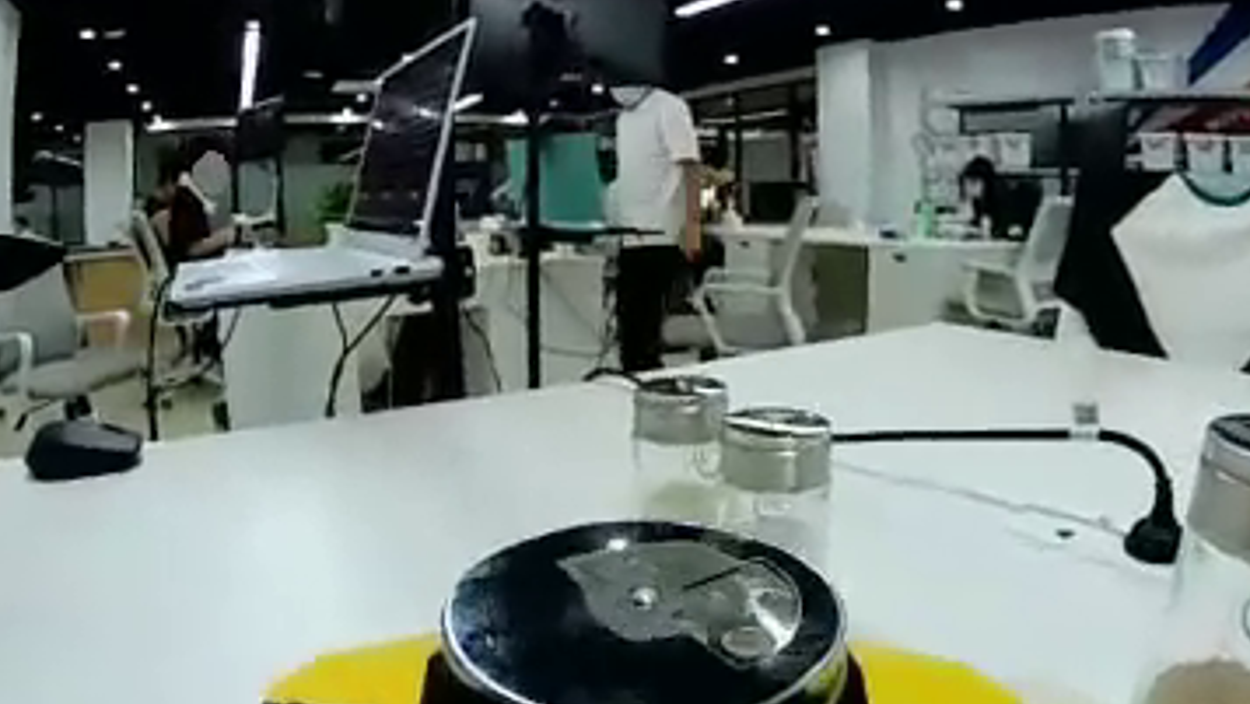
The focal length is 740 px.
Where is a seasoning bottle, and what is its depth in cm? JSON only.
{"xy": [772, 443], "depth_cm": 27.1}
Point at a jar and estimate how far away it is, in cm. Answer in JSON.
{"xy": [646, 670], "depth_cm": 7.9}
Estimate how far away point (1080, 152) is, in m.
3.049
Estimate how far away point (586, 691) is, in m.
0.075
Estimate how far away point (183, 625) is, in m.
0.259
